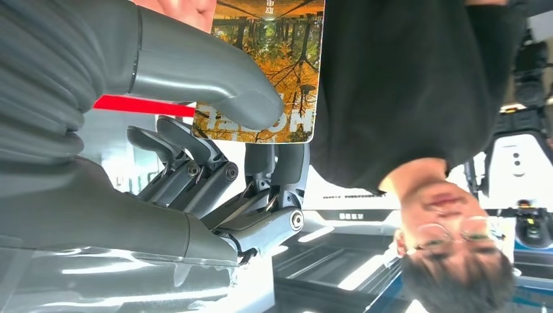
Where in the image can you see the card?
[274,65]

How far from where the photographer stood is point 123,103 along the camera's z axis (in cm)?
72.8

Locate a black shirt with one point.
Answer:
(398, 78)
